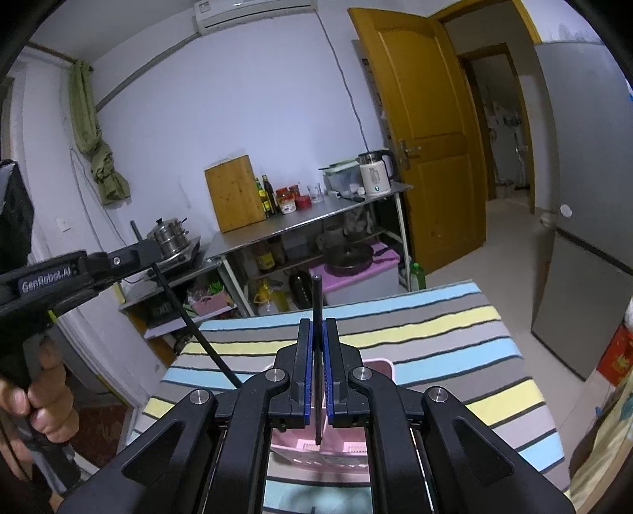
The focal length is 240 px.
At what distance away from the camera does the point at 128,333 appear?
42.71 inches

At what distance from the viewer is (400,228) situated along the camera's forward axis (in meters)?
1.38

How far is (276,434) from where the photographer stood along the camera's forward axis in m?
0.24

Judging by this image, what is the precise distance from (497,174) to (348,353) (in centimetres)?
370.3

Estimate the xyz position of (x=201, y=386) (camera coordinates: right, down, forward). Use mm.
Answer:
(-235, 252, 423)

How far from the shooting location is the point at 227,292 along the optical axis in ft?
4.12

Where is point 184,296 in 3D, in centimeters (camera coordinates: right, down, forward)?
(-78.3, 18.6, 130.7)

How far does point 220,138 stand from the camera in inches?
52.43

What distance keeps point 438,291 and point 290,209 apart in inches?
44.10

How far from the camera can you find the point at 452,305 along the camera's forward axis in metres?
0.45

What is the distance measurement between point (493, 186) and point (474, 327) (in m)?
3.18

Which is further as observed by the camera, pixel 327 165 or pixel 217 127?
pixel 327 165

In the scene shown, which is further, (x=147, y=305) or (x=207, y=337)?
(x=147, y=305)

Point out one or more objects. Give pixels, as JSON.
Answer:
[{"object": "thin black utensil", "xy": [317, 355]}]

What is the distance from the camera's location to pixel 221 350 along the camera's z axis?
0.53 m

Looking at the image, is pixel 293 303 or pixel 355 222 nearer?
pixel 355 222

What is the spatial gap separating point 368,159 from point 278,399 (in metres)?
1.30

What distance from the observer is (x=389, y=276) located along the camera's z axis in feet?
4.69
